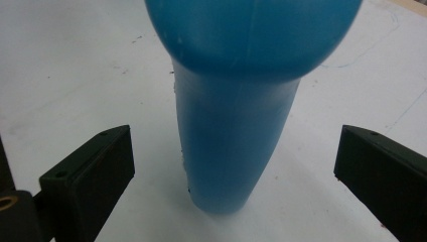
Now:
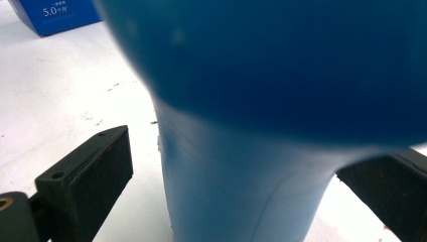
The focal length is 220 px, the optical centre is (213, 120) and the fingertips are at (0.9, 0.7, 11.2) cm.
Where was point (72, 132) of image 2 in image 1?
[103, 78]
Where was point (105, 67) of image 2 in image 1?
[130, 18]
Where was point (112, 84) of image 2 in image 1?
[136, 36]
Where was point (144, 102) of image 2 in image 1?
[164, 55]
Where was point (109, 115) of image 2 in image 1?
[133, 65]
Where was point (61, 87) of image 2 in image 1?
[92, 36]
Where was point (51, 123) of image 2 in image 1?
[86, 69]
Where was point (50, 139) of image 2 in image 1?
[86, 82]
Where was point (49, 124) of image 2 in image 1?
[84, 70]
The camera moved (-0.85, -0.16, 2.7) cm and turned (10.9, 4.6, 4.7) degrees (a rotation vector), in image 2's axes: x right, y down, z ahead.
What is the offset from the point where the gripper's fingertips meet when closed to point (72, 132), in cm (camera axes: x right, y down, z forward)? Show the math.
In image 1: (103, 78)
Lens distortion: small
Corrected for the turn = (103, 78) rotated by (-10.9, -4.6, -4.7) degrees = (80, 130)
Shift in x = 80 − 72 = 8 px, too small to triangulate
Estimated depth ≈ 19.8 cm
Right of the camera ≈ -12.9 cm
Down from the camera ≈ 1.1 cm
Offset = (right, down, depth) − fingertips = (-12.9, 1.1, 19.8) − (0.9, 0.7, 11.2) = (-13.8, 0.4, 8.6) cm
Between the fingers? no
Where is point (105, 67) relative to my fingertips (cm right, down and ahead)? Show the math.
In image 1: (130, 18)
Lens distortion: small
Corrected for the turn = (130, 18) rotated by (-10.9, -4.6, -4.7) degrees = (109, 70)
Shift in x = 109 − 105 = 4 px, too small to triangulate
Estimated depth ≈ 27.6 cm
Right of the camera ≈ -13.7 cm
Down from the camera ≈ -6.8 cm
Offset = (right, down, depth) − fingertips = (-13.7, -6.8, 27.6) − (0.9, 0.7, 11.2) = (-14.6, -7.5, 16.4) cm
Between the fingers? no
